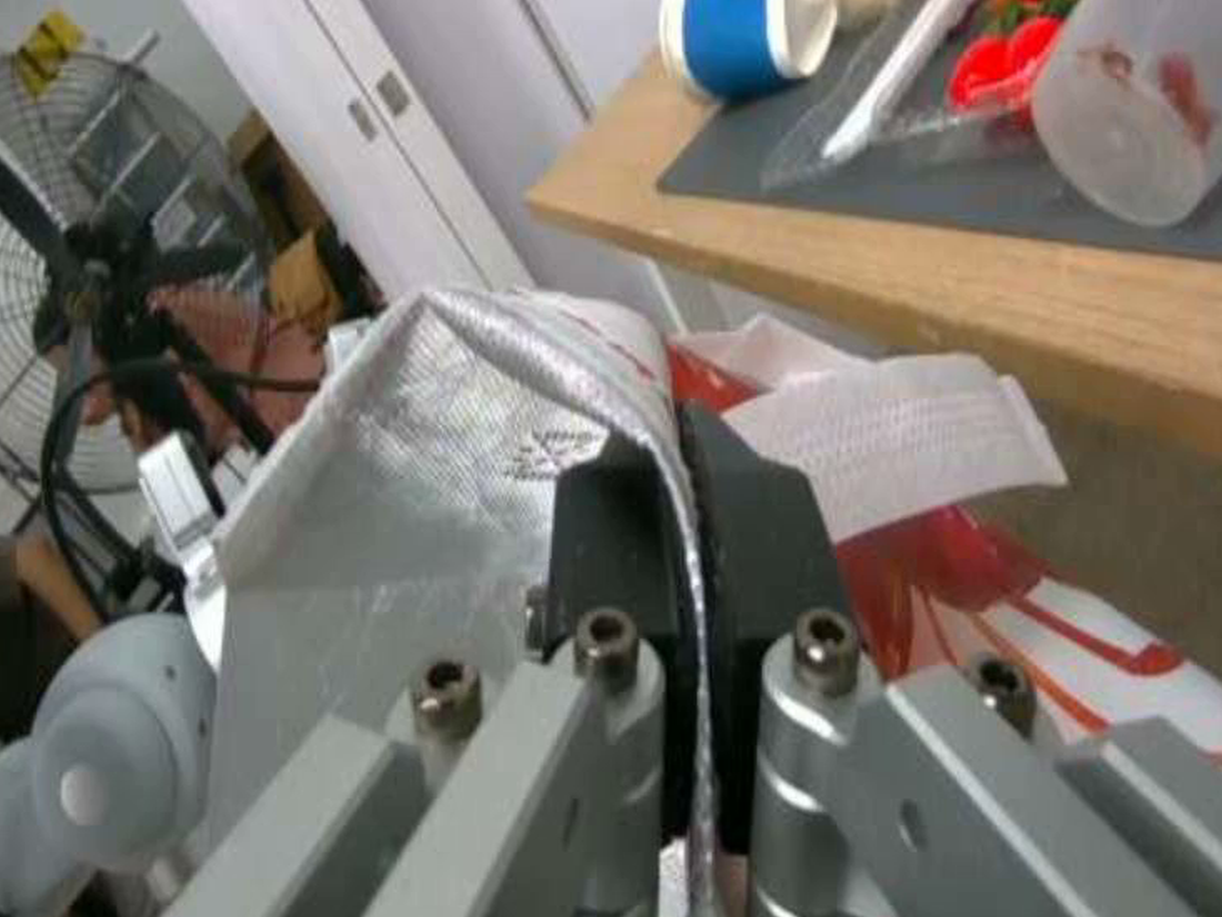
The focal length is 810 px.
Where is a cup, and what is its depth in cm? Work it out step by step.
Location: (744, 22)
Opposite edges: (661, 14), (829, 48)
Span in pixels = √((829 − 661)² + (48 − 14)²) = 171 px
Actual span ≈ 12.3 cm
Depth = focal length × actual span / span in pixels = 810 × 12.3 / 171 = 58.3 cm
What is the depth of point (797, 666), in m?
0.089
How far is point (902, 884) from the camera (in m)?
0.078
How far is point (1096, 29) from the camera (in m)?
0.241
